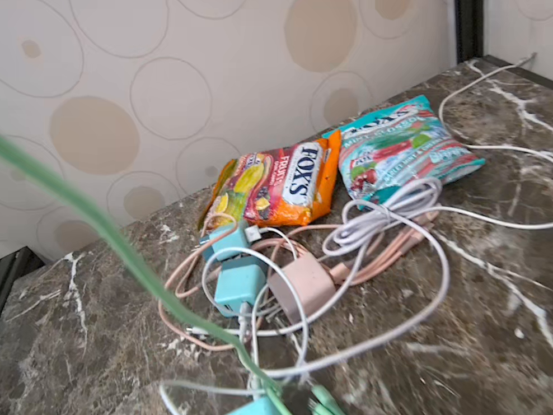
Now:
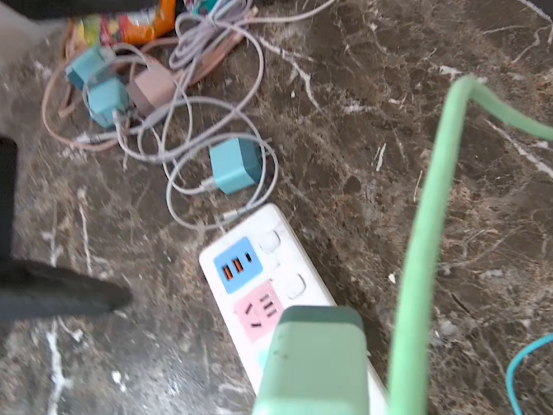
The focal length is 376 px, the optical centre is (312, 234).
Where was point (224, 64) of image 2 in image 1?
[400, 267]
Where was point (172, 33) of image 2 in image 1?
[329, 218]
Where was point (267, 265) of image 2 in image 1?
out of view
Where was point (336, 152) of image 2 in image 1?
out of view
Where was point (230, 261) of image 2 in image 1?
out of view
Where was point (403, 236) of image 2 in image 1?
out of view
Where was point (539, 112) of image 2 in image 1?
out of view
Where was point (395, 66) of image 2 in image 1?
out of view
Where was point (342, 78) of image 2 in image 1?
out of view
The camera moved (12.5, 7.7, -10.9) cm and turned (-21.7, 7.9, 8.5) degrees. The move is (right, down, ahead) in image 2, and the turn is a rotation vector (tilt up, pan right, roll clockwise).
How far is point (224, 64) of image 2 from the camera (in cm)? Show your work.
Same point in image 1: (400, 267)
Lens distortion: small, but non-square pixels can throw off triangulation
Depth ~ 42.9 cm
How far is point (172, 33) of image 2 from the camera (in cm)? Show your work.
Same point in image 1: (329, 218)
Lens distortion: small, but non-square pixels can throw off triangulation
Depth ~ 47.6 cm
